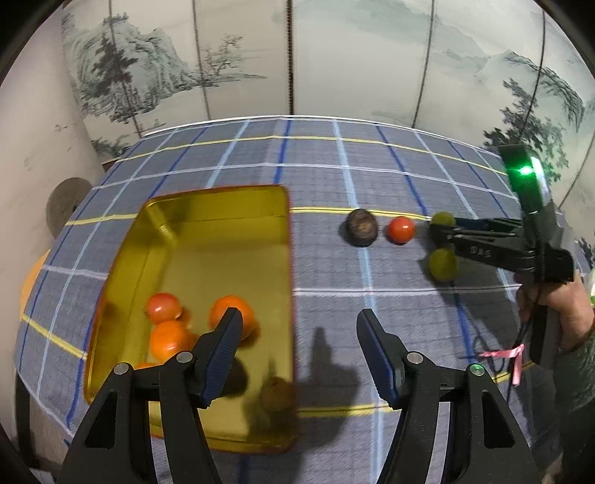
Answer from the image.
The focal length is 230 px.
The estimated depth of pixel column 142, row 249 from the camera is 221 mm.
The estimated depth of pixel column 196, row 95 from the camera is 855 mm.
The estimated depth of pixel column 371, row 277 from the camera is 220 mm.
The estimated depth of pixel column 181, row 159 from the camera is 377 mm.
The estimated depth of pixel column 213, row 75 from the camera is 759 mm.
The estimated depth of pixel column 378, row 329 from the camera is 94 mm.
